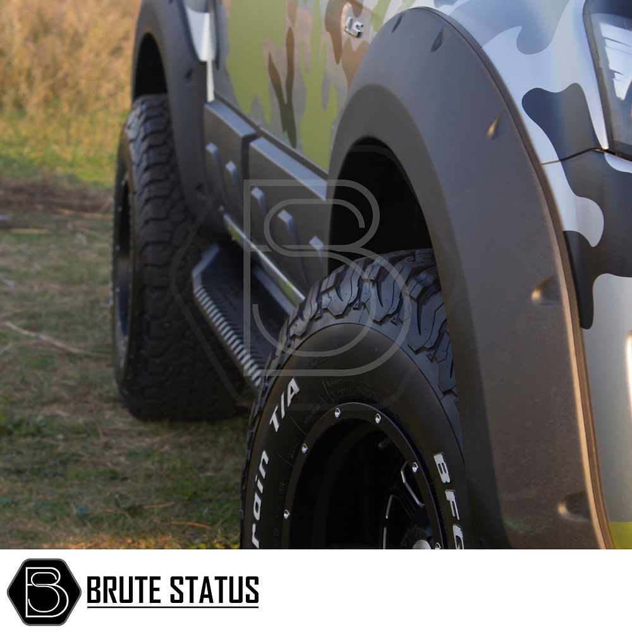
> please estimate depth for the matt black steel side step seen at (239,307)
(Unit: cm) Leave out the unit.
346.4
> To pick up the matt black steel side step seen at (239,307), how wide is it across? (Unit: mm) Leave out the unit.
187
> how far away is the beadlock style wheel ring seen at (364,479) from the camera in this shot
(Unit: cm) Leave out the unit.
253.1
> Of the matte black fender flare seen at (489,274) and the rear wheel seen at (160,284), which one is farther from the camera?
rear wheel
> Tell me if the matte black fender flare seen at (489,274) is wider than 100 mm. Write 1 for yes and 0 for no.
1
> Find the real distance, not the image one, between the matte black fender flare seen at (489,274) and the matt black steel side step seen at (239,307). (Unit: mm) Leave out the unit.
1546
